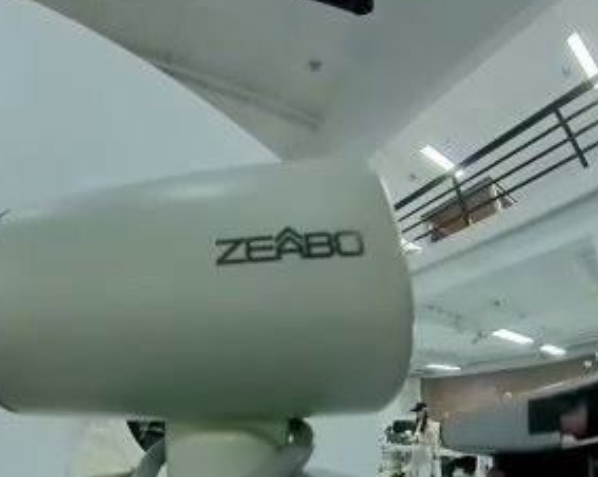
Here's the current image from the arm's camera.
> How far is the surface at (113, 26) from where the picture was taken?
Approximately 3573 mm.
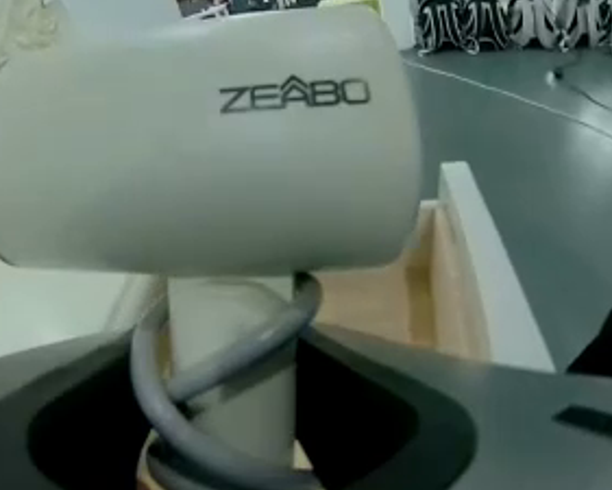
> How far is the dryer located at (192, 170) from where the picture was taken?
Approximately 64 mm.
